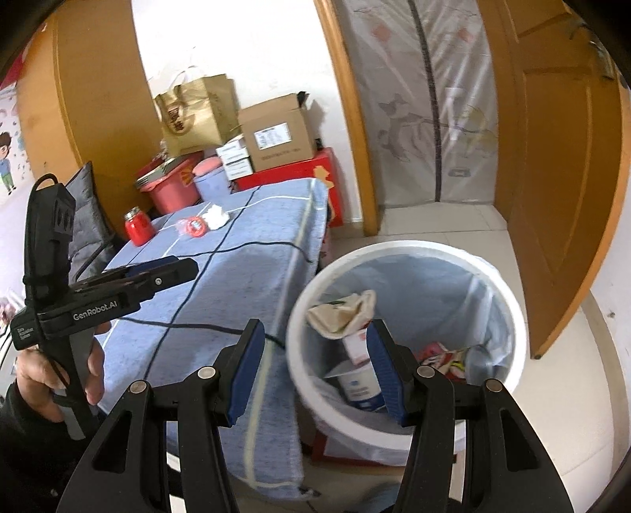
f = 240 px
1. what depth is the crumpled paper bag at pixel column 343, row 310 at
About 248 millimeters from the camera.
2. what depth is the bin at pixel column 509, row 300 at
About 194 millimeters from the camera.
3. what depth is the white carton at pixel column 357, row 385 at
About 241 millimeters from the camera.
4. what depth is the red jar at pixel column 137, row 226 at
About 552 millimeters from the camera.
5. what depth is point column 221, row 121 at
About 798 millimeters from the camera.
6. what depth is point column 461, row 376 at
About 173 millimeters from the camera.
